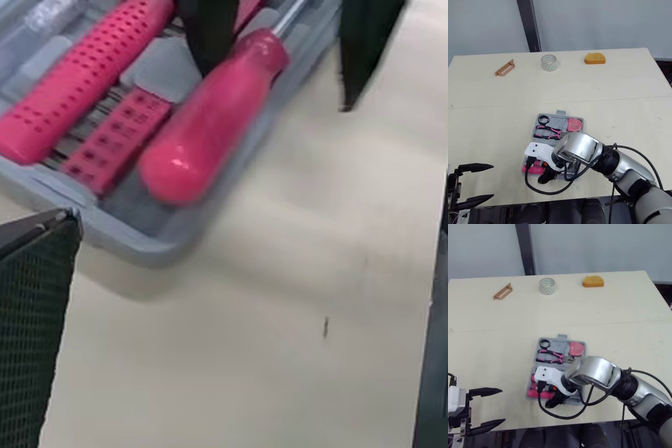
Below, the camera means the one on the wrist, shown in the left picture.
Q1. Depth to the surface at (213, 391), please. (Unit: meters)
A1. 0.210

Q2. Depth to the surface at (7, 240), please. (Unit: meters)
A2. 0.081

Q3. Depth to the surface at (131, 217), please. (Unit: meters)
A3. 0.224

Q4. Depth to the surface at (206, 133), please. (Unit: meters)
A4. 0.217

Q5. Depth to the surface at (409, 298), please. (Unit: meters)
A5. 0.234

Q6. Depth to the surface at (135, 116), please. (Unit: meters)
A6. 0.237

